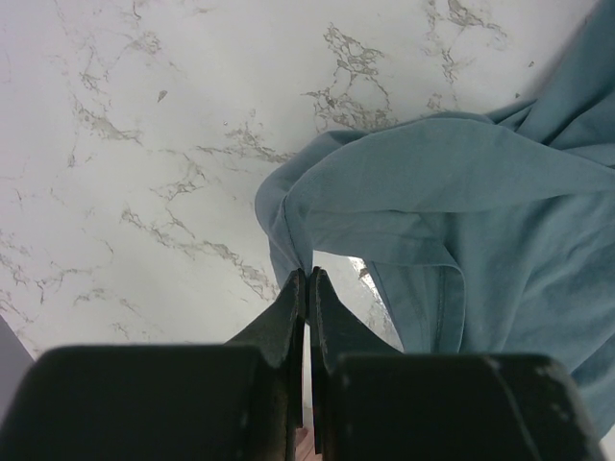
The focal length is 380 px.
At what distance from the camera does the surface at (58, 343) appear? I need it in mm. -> 381mm
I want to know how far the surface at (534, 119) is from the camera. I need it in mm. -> 260mm
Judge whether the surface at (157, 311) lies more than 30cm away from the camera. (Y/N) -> Y
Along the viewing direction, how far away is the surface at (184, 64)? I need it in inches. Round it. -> 12in
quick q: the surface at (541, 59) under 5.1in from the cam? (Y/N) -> N
